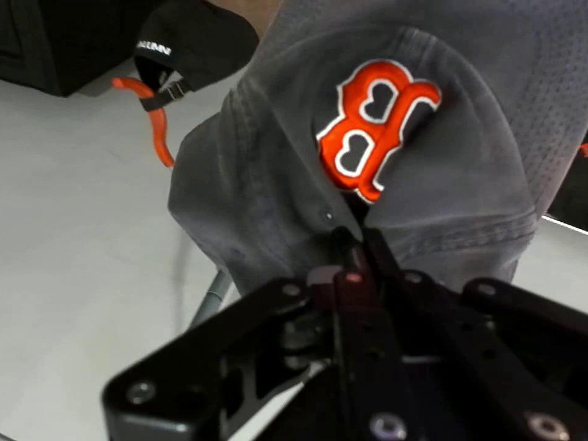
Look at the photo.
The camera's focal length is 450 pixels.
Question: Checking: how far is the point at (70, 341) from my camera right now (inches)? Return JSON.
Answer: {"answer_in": 29.7}

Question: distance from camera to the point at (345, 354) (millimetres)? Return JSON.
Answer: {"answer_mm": 90}

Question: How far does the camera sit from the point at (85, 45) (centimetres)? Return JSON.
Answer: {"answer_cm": 110.4}

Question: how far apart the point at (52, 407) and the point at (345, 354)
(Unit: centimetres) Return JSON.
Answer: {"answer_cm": 74.3}

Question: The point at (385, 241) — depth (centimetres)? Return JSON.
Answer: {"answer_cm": 16.8}

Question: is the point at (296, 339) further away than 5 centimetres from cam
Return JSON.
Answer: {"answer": true}

